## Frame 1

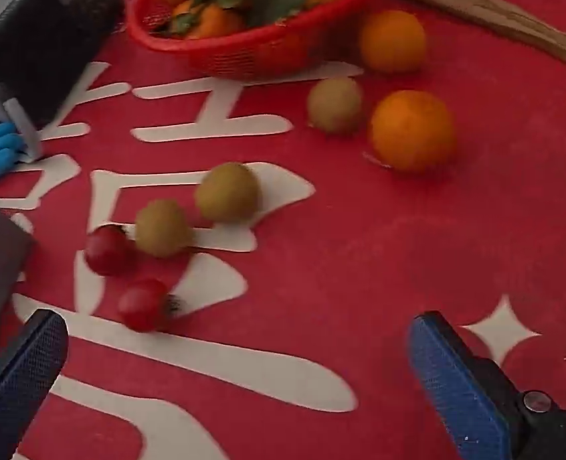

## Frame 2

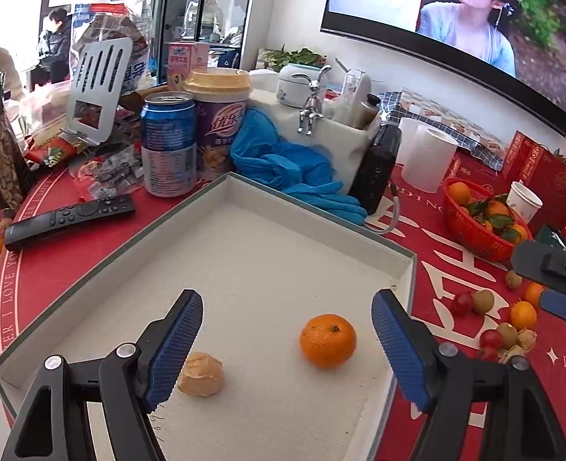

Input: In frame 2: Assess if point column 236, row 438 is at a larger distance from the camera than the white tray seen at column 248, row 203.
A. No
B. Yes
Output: A
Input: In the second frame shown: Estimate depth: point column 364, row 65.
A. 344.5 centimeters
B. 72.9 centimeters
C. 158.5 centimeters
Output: C
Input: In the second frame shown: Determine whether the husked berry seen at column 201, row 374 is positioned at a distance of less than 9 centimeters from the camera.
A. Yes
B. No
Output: B
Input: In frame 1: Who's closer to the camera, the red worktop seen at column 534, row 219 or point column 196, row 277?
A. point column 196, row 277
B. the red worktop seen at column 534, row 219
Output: B
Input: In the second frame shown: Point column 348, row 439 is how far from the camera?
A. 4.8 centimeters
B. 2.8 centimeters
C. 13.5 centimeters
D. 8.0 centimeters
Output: C
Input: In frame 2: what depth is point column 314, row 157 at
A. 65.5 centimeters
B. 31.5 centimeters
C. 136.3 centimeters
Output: B
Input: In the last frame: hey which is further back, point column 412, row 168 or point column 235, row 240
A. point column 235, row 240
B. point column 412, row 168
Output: B
